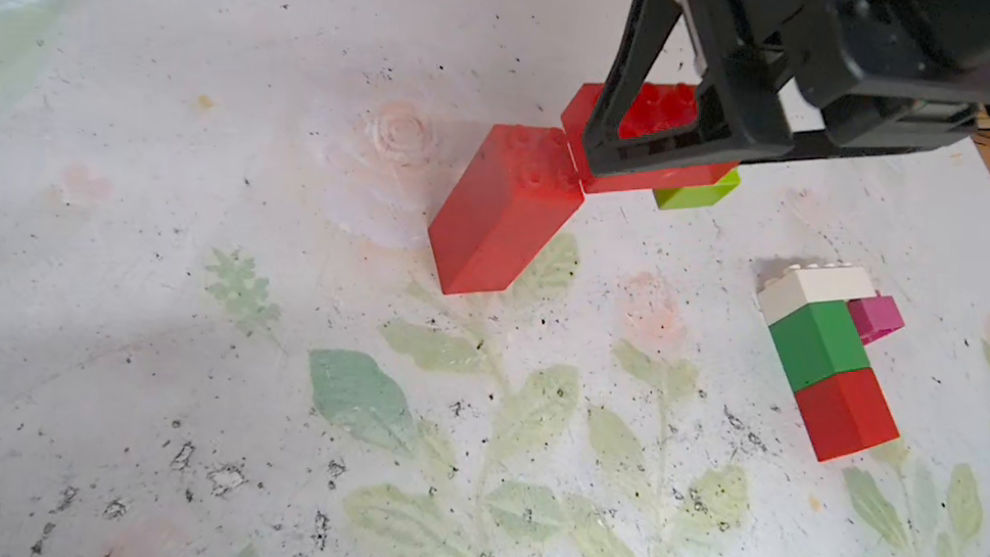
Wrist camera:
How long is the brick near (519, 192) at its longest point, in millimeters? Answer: 84 millimeters
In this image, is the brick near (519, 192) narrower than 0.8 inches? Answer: no
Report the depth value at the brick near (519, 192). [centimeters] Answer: 25.3 centimeters
